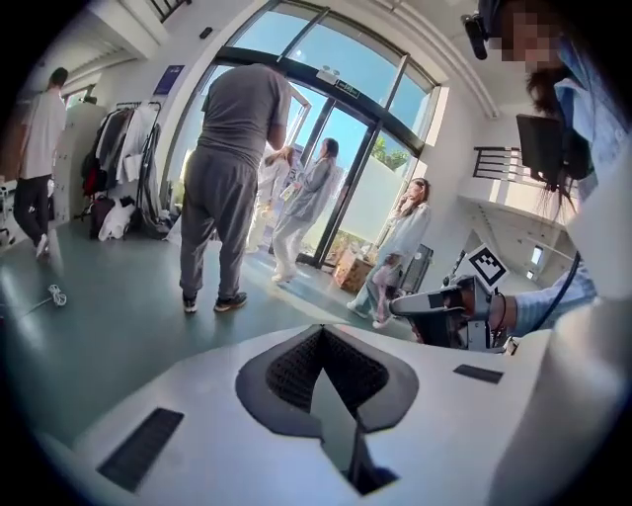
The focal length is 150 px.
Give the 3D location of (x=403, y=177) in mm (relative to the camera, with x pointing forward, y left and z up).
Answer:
(2142, -1381, 1247)

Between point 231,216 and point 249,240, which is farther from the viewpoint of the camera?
point 249,240

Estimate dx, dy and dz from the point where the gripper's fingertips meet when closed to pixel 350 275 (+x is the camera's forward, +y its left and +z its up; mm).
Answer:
(1890, -402, -256)

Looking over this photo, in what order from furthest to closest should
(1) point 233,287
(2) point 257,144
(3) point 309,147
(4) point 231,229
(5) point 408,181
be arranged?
(5) point 408,181, (3) point 309,147, (1) point 233,287, (4) point 231,229, (2) point 257,144

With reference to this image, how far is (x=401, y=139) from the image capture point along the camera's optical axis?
1842 mm

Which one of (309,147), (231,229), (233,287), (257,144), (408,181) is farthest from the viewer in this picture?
(408,181)

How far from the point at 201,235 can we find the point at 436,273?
3.708 meters

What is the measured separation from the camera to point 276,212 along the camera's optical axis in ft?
6.274

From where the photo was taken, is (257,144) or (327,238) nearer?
(257,144)

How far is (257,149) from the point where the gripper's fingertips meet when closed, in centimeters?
81.7

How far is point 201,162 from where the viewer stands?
1.667ft

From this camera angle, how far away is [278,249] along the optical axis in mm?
1449

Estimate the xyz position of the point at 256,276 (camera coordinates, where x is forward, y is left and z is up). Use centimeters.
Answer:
(150.1, 67.3, -25.1)

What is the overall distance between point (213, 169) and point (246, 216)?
0.962ft

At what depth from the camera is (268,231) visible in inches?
80.35

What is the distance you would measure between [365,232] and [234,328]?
216.3cm

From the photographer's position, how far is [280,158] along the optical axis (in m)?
1.617

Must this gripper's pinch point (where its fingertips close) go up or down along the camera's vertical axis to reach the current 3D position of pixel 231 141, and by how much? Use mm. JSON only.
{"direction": "up", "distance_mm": 555}

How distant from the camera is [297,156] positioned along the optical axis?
170.3 centimetres

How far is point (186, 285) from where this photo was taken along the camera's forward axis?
2.388 feet

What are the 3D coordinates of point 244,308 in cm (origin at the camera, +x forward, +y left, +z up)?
(104.4, 58.3, -43.6)

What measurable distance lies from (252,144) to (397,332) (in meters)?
2.089

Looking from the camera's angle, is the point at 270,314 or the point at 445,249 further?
the point at 445,249

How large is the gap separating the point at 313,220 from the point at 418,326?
1.263m

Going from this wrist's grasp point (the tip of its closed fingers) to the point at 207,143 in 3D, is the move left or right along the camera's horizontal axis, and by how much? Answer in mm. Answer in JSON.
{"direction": "left", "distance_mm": 520}

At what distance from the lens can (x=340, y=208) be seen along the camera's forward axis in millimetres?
2075

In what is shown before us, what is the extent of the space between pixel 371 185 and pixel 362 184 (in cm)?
15.4
